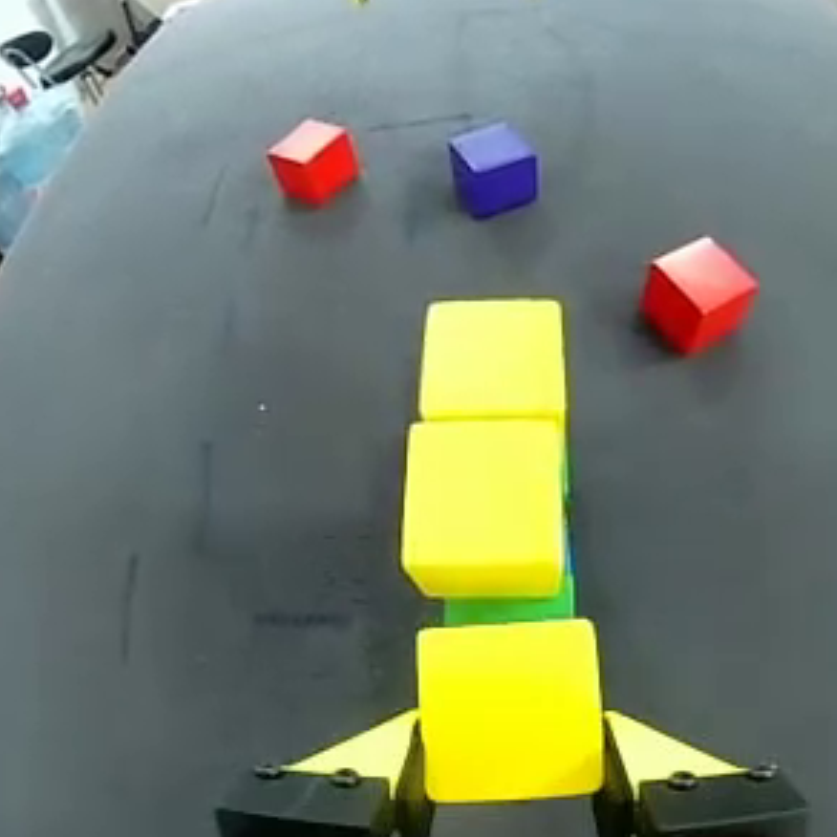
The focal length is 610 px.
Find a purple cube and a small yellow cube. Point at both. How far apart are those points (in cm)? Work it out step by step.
Purple cube: at (494, 161), depth ≈ 23.8 cm
Small yellow cube: at (494, 362), depth ≈ 13.0 cm
Offset across the image ≈ 11.7 cm
Depth offset = 23.8 - 13.0 = 10.8 cm
Total distance = √(offset across the image² + depth offset²) = √(11.7² + 10.8²) = 15.9 cm
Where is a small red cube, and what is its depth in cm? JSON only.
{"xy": [697, 290], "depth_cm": 21.1}
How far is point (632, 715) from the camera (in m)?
0.19
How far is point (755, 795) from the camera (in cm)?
7.6
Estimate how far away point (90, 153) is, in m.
0.32
